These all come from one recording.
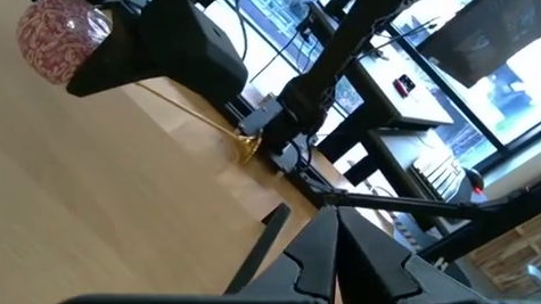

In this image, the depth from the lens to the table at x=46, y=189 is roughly 238 mm.
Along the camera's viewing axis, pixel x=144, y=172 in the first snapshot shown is 293 mm out.
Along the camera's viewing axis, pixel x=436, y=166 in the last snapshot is 1084 mm out.
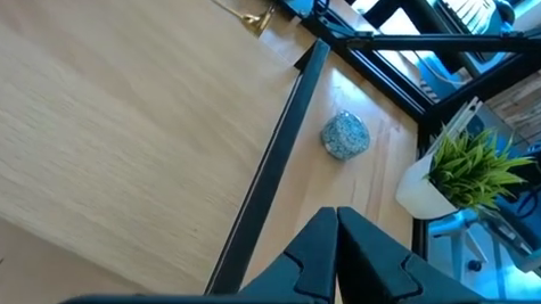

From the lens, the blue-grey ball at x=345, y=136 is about 475 mm away.
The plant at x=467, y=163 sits 444 mm from the camera.
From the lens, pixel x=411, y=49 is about 587 mm away.
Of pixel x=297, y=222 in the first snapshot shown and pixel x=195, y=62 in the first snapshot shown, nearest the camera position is pixel x=195, y=62 in the first snapshot shown.
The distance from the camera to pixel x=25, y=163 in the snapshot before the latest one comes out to 240 mm.
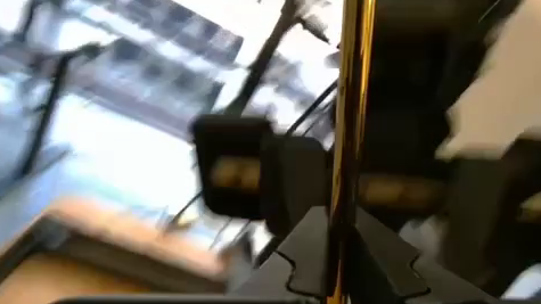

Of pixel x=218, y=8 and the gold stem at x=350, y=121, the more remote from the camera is pixel x=218, y=8.
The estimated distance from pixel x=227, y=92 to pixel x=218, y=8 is 693 mm.
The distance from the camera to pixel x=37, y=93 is 2904 mm.
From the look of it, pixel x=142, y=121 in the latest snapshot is 3355 mm from the camera.
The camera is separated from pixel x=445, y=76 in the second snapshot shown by 806 mm.
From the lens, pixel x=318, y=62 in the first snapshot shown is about 555 mm away.
